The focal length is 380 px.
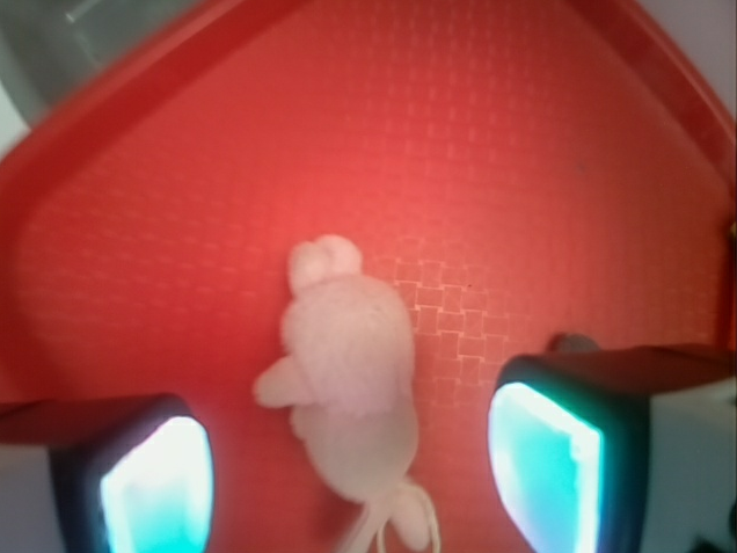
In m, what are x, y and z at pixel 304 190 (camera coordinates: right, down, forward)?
(-0.024, -0.032, 0.141)

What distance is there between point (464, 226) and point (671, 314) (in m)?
0.09

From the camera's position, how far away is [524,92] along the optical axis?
0.15m

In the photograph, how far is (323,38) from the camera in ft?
0.49

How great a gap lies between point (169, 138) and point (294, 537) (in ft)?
0.50

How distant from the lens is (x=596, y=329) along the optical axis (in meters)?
0.14

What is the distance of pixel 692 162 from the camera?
155mm

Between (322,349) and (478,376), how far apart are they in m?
0.06

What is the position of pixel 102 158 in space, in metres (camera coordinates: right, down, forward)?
(-0.102, -0.046, 0.137)

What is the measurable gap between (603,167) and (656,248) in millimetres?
38

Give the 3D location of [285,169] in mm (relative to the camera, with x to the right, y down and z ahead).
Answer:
(-31, -40, 142)

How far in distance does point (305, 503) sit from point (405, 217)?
0.349 ft

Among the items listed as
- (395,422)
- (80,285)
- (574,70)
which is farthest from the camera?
(574,70)

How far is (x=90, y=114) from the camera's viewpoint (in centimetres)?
12.6

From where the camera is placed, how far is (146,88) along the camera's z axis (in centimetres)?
13.3

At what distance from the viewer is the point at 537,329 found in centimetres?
13.9

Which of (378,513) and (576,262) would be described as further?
(576,262)

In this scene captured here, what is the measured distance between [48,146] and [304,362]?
12.1 centimetres

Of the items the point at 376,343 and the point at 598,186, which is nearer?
the point at 376,343

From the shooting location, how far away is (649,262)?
147 mm

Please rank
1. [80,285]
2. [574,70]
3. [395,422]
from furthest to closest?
1. [574,70]
2. [80,285]
3. [395,422]

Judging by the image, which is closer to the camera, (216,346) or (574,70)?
(216,346)

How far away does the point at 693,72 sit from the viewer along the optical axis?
14.7 cm
